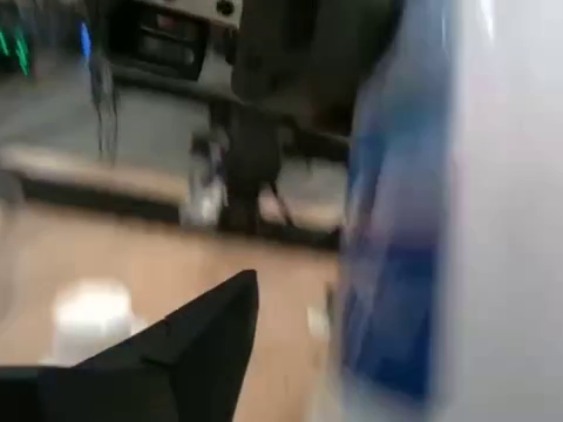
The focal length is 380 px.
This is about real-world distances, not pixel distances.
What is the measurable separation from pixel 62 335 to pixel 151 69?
0.344 feet

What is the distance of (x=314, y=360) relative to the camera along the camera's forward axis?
39.1 cm

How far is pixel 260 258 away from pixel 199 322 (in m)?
0.481

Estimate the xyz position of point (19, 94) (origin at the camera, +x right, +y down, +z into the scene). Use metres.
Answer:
(-2.469, -1.107, 3.867)

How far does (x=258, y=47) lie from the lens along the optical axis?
0.129 metres

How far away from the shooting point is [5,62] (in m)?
4.194

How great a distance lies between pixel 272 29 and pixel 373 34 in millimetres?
54

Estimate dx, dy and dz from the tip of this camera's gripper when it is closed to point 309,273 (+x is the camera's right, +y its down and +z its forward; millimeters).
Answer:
(18, 69, 432)

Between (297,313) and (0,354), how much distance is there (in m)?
0.277

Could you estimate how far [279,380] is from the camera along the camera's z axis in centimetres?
36.1

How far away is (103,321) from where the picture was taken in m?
0.148

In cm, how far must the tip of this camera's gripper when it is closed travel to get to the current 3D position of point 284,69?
7.3

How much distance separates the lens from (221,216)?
1.929 ft

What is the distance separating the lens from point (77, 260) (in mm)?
462

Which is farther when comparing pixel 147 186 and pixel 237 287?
pixel 147 186

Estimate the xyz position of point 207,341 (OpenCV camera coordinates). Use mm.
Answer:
(-14, 25, 73)

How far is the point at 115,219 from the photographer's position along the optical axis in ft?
1.843

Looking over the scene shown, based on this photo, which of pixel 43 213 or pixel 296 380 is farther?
pixel 43 213

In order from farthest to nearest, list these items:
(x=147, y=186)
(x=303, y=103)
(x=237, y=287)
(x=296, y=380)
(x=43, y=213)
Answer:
(x=147, y=186), (x=43, y=213), (x=296, y=380), (x=303, y=103), (x=237, y=287)

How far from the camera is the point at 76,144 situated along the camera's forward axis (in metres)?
3.087

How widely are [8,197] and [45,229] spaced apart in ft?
0.286

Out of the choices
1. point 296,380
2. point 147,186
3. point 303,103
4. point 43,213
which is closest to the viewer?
point 303,103

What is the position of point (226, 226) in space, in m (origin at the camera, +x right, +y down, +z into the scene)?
(-0.080, 0.024, 0.584)

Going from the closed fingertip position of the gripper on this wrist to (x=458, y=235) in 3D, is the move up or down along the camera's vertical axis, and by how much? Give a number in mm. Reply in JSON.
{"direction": "up", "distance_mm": 17}

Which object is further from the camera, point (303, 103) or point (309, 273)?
point (309, 273)

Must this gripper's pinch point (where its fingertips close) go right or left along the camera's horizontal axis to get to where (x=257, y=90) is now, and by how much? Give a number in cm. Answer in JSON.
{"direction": "left", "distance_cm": 3.0}

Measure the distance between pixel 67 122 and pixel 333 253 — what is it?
3573 mm
